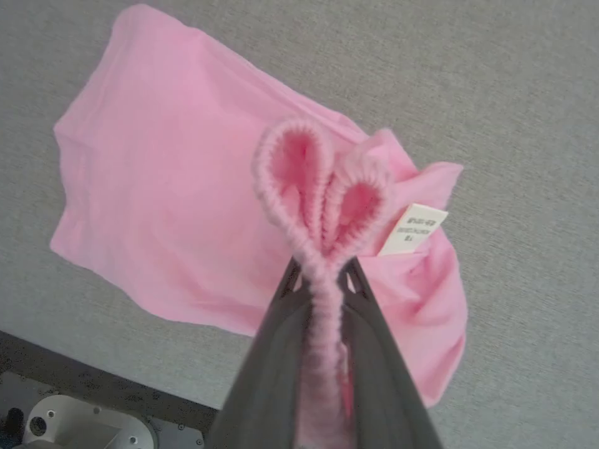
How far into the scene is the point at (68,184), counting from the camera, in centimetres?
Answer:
19.5 centimetres
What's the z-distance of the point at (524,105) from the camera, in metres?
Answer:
0.198 metres
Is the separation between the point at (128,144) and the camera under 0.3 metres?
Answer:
yes
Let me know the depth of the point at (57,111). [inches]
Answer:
7.6 inches
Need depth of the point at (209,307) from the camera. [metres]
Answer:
0.194 metres
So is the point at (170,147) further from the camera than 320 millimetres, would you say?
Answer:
no
